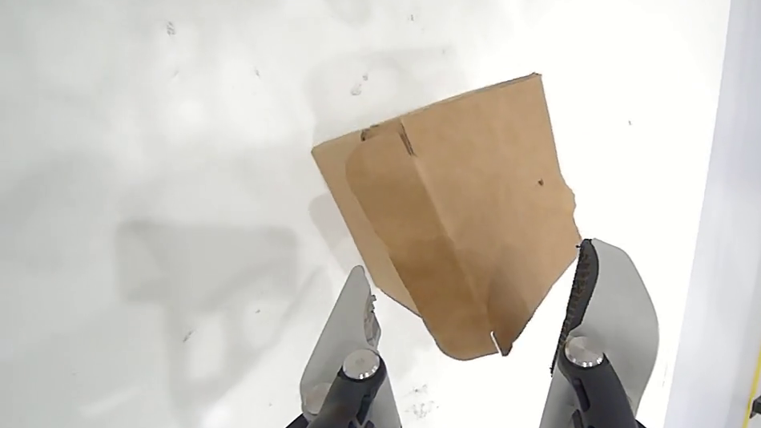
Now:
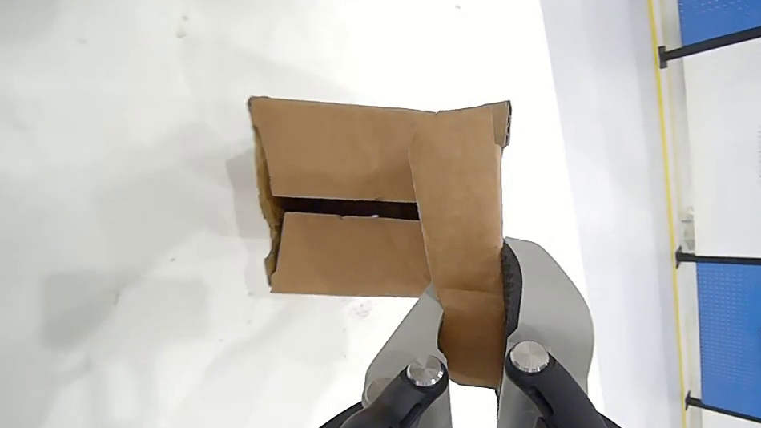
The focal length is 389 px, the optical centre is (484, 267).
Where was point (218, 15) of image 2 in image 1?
[397, 83]
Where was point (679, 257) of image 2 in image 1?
[756, 407]
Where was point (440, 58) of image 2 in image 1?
[593, 169]
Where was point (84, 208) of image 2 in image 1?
[191, 241]
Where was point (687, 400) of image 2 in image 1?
out of view
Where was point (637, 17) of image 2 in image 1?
out of view
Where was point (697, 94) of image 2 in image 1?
out of view
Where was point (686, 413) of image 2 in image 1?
out of view
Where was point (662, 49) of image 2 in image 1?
out of view
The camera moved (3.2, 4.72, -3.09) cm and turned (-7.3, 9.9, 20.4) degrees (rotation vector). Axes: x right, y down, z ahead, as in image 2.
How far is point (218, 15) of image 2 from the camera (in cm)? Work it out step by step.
Same point in image 1: (397, 83)
Lens distortion: too large to triangulate
Depth ≈ 20.9 cm
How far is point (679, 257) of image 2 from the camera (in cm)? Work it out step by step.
Same point in image 1: (756, 407)
Lens distortion: too large to triangulate
Depth ≈ 270.8 cm
